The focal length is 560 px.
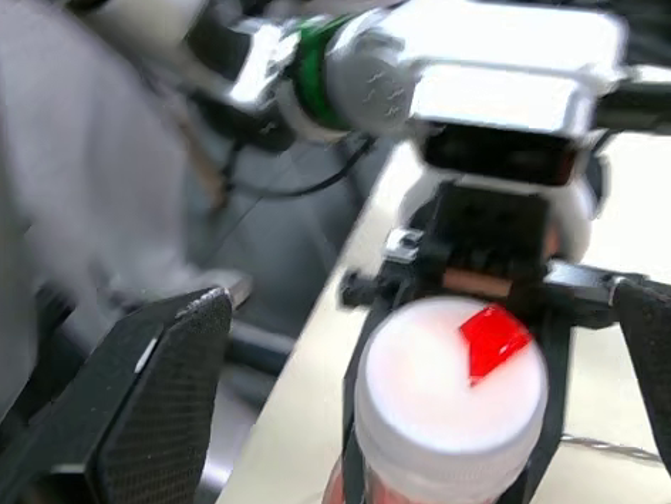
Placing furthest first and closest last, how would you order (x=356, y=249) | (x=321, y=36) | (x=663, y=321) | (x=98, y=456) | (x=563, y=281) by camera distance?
(x=356, y=249) → (x=321, y=36) → (x=563, y=281) → (x=663, y=321) → (x=98, y=456)

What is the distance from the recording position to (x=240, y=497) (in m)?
0.284

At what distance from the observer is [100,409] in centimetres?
6.3

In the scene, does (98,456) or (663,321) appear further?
(663,321)

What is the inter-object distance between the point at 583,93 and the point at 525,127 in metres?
0.016

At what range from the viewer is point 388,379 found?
106 millimetres

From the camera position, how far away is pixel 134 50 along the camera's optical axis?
0.311 metres

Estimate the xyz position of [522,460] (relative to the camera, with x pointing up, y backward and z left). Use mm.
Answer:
(-39, -103, -35)

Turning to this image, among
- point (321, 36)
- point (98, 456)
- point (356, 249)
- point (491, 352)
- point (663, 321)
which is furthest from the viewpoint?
point (356, 249)

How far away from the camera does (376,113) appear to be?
0.301m

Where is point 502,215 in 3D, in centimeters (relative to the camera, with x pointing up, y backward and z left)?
(1.1, -16.0, -4.8)

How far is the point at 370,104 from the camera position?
298 mm

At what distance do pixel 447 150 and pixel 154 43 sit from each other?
0.223 metres

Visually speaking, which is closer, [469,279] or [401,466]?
[401,466]

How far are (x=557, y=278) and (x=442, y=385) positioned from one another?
0.069 m

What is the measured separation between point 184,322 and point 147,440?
0.019m

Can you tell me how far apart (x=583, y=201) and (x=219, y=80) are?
231mm

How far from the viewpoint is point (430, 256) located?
161 millimetres

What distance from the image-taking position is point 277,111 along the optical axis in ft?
1.118

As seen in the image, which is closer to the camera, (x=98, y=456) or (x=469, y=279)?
(x=98, y=456)

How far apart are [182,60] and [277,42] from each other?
5.5cm

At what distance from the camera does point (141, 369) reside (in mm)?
68

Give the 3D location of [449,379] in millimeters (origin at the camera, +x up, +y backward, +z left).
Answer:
(-24, -106, -22)
